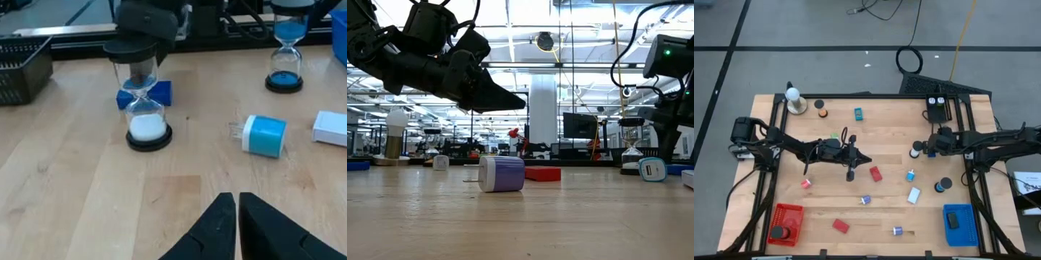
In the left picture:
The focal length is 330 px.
Q1. Work out how far the light-blue plug at [264, 134] is from the camera's viewpoint. Use cm. A rough figure will do. Tell me briefly.
A1. Somewhere near 28cm.

Q2. How wide is the light-blue plug at [264, 134], so I know how far to open the claw? Use cm. A rough figure will do. Tell me briefly.
A2. I'd say 3cm.

